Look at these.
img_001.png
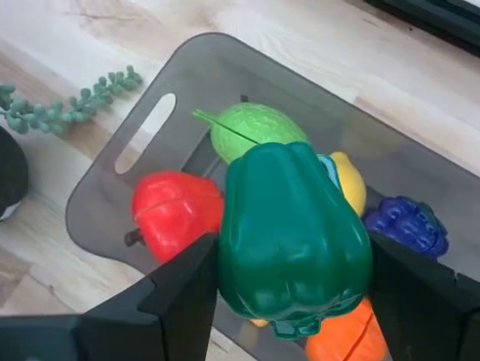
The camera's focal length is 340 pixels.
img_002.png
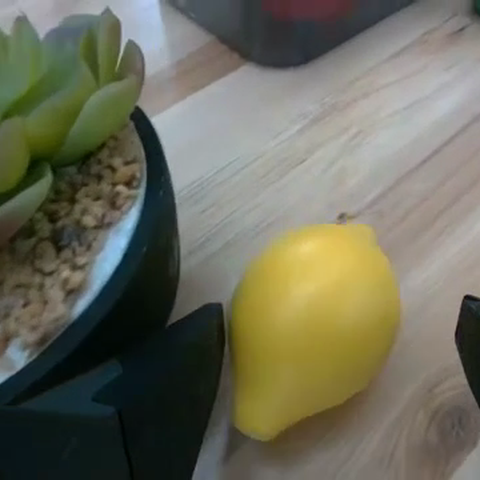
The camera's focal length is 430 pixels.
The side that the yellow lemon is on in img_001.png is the right.
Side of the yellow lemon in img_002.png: right.
